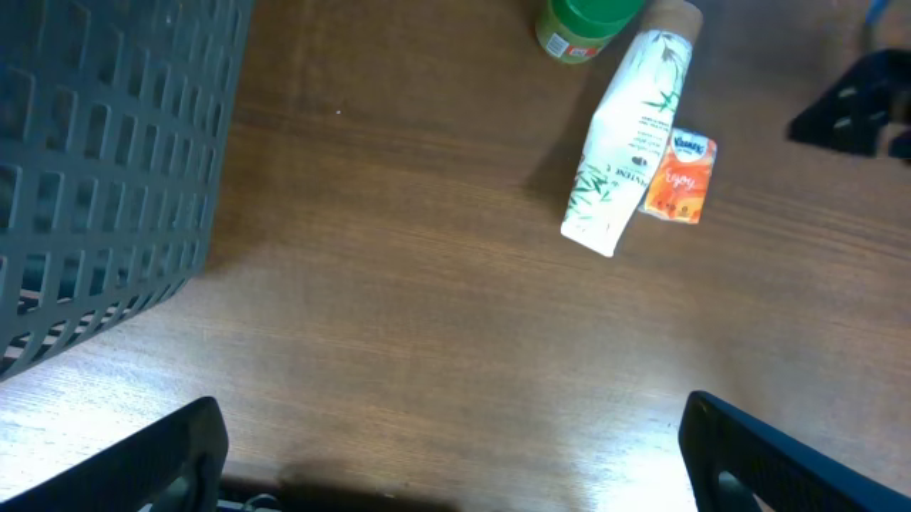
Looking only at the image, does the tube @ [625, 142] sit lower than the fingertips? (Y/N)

N

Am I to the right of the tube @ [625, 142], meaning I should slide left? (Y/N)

N

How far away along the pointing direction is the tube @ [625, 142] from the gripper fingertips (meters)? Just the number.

0.322

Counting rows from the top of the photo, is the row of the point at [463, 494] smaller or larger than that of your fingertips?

larger

